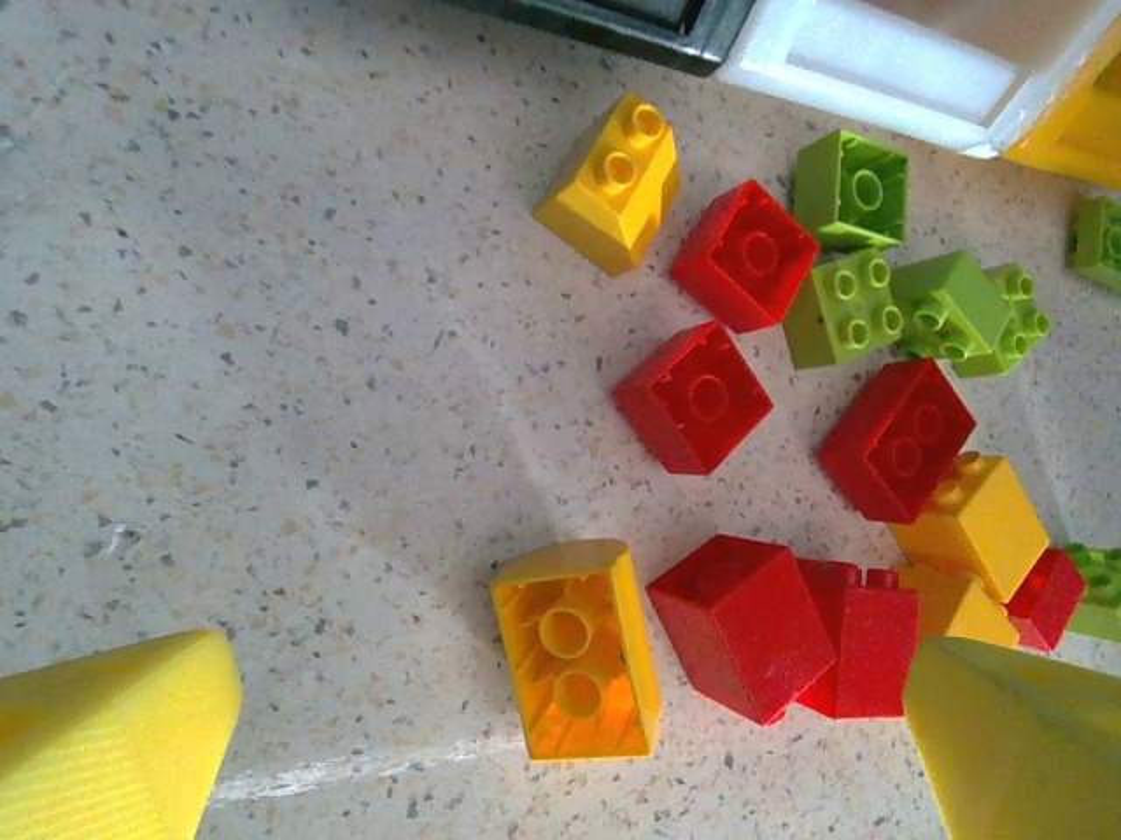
<question>Suppose two copies of the yellow brick at [978, 525] slid sideways at the same speed in opposite directions. Which way, right or left, is the one that exits the photo last going?</question>
<answer>left</answer>
<question>If you stood behind the lens, would the red lego at [694, 398] be on your right compared to the yellow brick at [978, 525]?</question>
<answer>no</answer>
